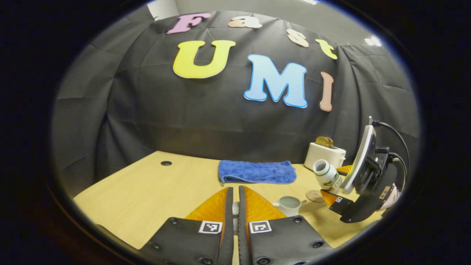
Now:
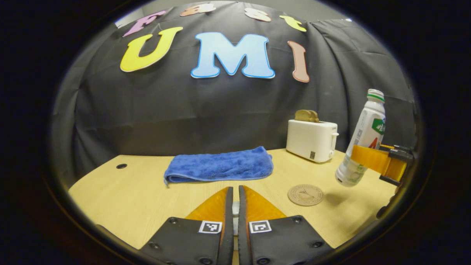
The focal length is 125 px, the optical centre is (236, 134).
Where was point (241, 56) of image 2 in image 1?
[284, 85]
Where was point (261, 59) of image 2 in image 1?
[299, 90]
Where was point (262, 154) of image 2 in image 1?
[289, 167]
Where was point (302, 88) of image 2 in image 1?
[325, 116]
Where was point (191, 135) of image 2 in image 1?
[235, 145]
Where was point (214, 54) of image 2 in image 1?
[264, 80]
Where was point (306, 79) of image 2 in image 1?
[329, 108]
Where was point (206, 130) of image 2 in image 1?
[247, 142]
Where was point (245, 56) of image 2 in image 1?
[287, 85]
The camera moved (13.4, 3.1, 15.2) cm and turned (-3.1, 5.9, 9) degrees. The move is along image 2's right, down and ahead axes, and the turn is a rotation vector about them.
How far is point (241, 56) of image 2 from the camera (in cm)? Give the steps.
Same point in image 1: (284, 85)
Lens distortion: too large to triangulate
Estimated depth ≈ 49.5 cm
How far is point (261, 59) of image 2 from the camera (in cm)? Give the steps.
Same point in image 1: (299, 90)
Lens distortion: too large to triangulate
Estimated depth ≈ 51.4 cm
